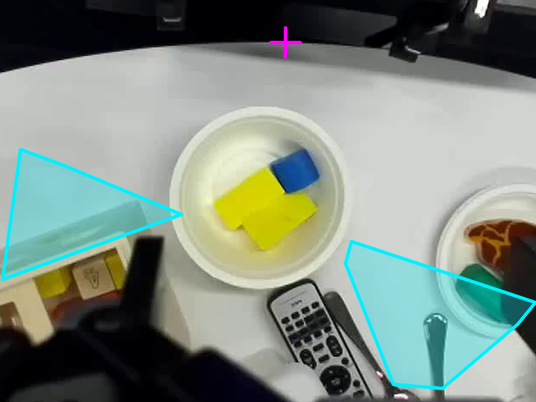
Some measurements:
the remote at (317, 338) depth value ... 588 millimeters
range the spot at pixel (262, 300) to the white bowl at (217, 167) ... 133 millimeters
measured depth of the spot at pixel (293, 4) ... 1259 millimeters
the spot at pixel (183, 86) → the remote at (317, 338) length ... 261 millimeters
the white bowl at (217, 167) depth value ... 578 millimeters
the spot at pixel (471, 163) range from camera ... 614 millimeters
